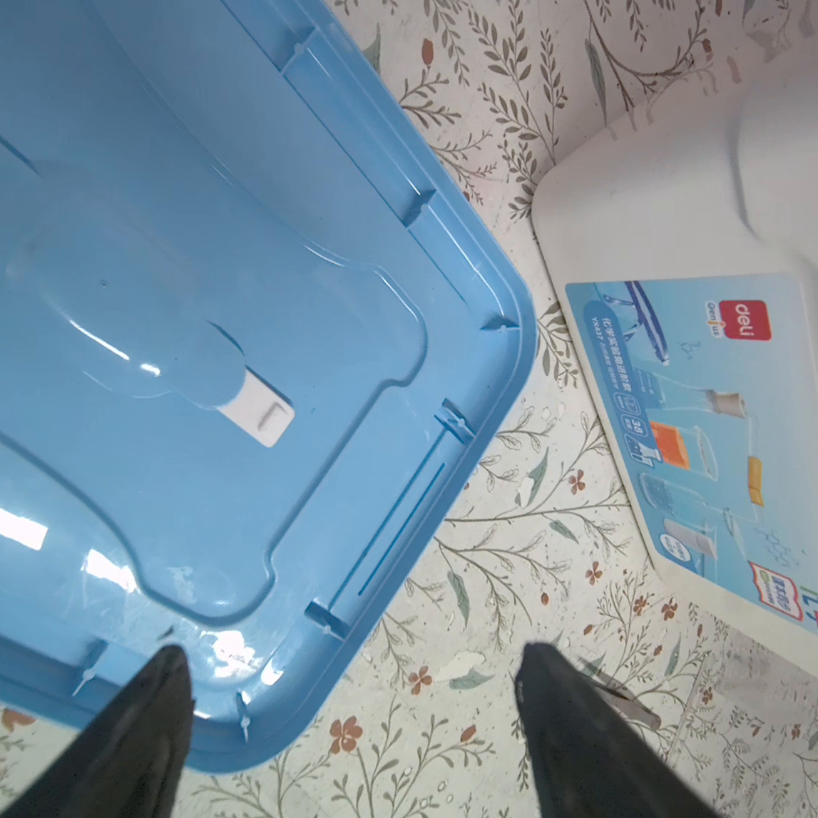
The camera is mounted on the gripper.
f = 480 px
Looking at this image, is the box at 710,449 to the left of the gripper? No.
Hey, is the blue lid at 13,270 more than 10 centimeters away from the gripper's fingertips if you measure in a straight line? Yes.
In the image, to move the blue lid at 13,270 to the box at 710,449, is the direction down or up? Down.
Does a forward translation of 20 centimeters carry the gripper's fingertips past the point level with the box at 710,449? Yes.
